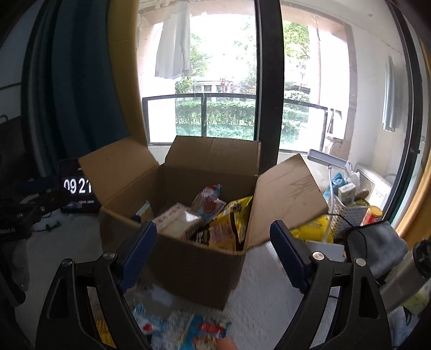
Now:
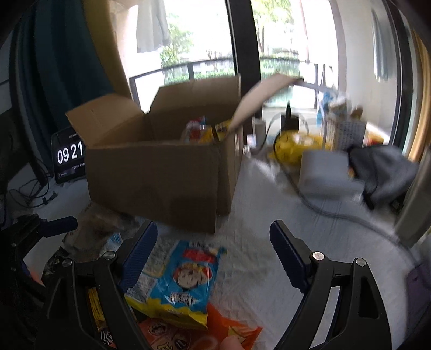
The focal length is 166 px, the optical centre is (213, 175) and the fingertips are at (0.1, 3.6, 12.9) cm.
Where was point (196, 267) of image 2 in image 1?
[210, 338]
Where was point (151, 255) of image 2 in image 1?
[172, 325]
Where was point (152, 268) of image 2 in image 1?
[174, 336]
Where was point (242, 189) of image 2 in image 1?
[248, 266]
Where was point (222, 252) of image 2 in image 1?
[228, 325]
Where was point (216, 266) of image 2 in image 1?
[224, 335]
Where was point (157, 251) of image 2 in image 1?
[177, 322]
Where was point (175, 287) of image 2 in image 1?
out of view
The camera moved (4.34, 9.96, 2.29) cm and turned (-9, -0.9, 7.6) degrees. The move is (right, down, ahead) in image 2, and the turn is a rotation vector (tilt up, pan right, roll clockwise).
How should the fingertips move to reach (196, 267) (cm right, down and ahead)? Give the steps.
In image 1: (210, 338)
Lens distortion: too large to triangulate
Depth by eye ≈ 15.2 cm
Right of the camera ≈ -1.7 cm
Down from the camera ≈ 9.5 cm
Offset = (right, down, depth) - fingertips = (-1.7, 9.5, 15.2) - (0.1, 3.6, 12.9) = (-1.8, 5.9, 2.3) cm
Between the fingers? no
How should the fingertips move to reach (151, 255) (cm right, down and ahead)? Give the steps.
In image 1: (172, 325)
Lens distortion: large, but it mostly cancels out here
Without the rotation = (172, 325) rotated by (9, 0.9, -7.6) degrees = (196, 286)
Disparity in x = 196 - 151 = 45 px
Pixels from centre = 196 - 213 = -17 px
Depth = (focal length × move right - pixels from centre × move ahead) / disparity = (166 × 4.34 - (-17) × 2.29) / 45 = (720.44 - (-38.93)) / 45 = 759.37 / 45 = 16.9 cm
Right of the camera ≈ -7.2 cm
Down from the camera ≈ 9.3 cm
Offset = (right, down, depth) - fingertips = (-7.2, 9.3, 16.9) - (0.1, 3.6, 12.9) = (-7.3, 5.7, 4.0) cm
Between the fingers? no
